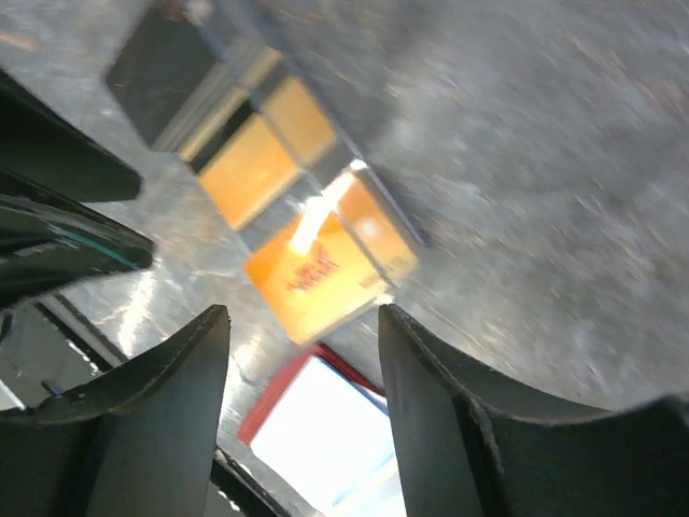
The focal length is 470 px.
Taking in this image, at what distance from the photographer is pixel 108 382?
81 millimetres

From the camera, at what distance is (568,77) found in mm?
195

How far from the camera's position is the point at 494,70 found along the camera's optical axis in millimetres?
205

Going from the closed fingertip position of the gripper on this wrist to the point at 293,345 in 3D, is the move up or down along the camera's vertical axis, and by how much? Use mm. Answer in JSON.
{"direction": "down", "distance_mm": 35}

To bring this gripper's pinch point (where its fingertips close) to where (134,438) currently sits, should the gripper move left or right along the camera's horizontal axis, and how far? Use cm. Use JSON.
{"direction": "left", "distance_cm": 1.7}

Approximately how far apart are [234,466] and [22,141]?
26.7cm

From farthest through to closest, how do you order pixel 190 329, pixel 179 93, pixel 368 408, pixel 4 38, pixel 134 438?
pixel 4 38 → pixel 368 408 → pixel 179 93 → pixel 190 329 → pixel 134 438

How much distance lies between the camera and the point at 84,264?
0.161 m

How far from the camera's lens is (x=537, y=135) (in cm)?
20.5

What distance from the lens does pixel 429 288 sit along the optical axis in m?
0.241

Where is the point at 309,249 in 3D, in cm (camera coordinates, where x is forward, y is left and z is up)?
(24.1, 1.9, 0.5)

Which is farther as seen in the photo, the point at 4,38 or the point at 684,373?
the point at 4,38

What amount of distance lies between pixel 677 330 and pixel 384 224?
0.130m

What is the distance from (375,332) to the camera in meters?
0.260

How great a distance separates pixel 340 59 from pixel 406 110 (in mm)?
42

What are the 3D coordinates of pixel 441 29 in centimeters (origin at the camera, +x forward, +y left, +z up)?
(20.9, -4.3, 10.1)

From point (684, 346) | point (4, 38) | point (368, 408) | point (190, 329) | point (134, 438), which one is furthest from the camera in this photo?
point (4, 38)

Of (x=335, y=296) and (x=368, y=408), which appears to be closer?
(x=335, y=296)

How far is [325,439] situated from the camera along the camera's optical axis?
0.929 feet

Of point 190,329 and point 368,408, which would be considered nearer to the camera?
point 190,329

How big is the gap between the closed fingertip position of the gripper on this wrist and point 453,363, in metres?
0.064

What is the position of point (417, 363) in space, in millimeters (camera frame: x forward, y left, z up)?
(98, -15, -22)

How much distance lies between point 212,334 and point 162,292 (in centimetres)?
22.4

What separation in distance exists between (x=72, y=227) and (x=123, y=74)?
0.142 meters

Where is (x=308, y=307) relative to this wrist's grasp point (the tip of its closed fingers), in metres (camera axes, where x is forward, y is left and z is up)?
(0.100, 0.007, -0.009)

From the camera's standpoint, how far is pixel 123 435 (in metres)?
0.060
